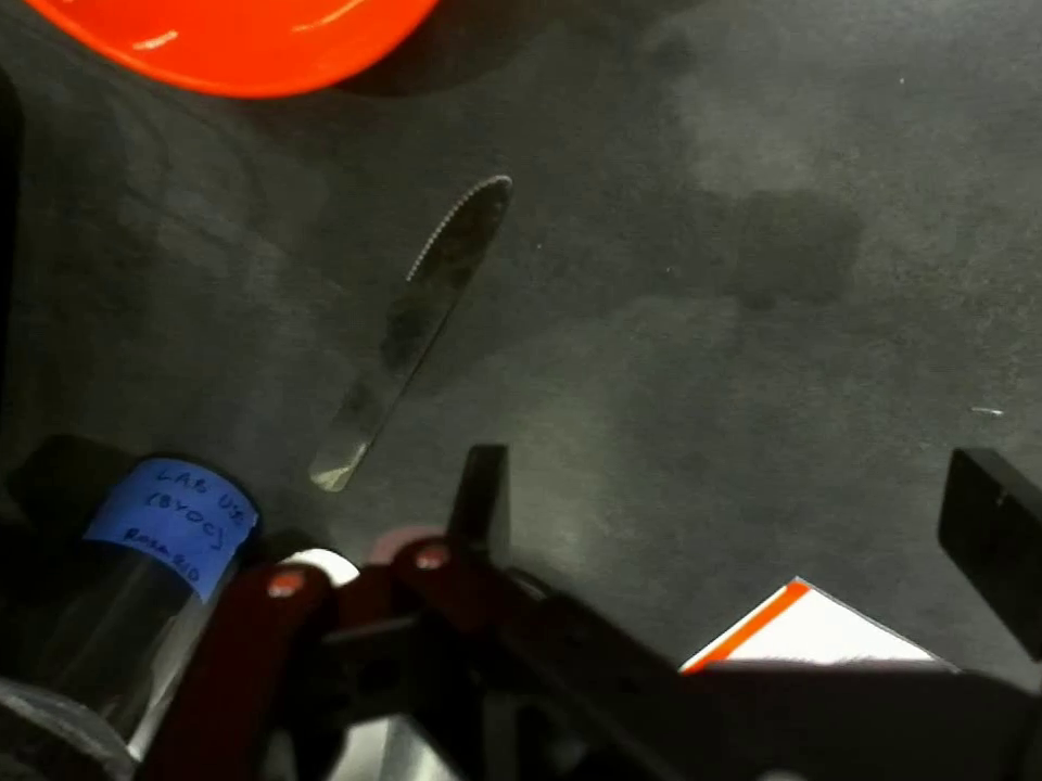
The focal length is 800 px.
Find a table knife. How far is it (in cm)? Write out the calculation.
Location: (409, 336)
Edges: (385, 316), (432, 343)
Size in pixels = sqrt((432 - 385)^2 + (343 - 316)^2) = 54 px
Real size ≈ 1.9 cm
Depth = focal length * real size / size in pixels = 800 * 1.9 / 54 = 28.1 cm
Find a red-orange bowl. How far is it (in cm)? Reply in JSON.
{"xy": [244, 49], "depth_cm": 19.6}
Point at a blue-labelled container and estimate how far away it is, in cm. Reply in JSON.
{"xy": [176, 522], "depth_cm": 30.8}
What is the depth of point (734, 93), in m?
0.222
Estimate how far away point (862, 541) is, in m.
0.312
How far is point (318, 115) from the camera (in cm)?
24.1
